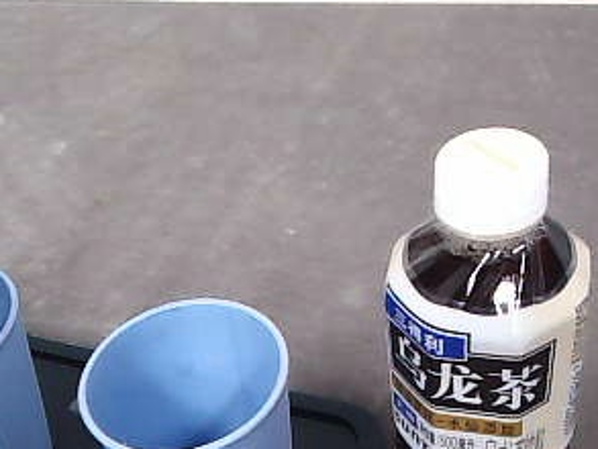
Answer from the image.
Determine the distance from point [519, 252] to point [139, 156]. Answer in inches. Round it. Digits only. 17
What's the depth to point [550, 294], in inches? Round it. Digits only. 11
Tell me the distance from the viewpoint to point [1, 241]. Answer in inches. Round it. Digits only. 24
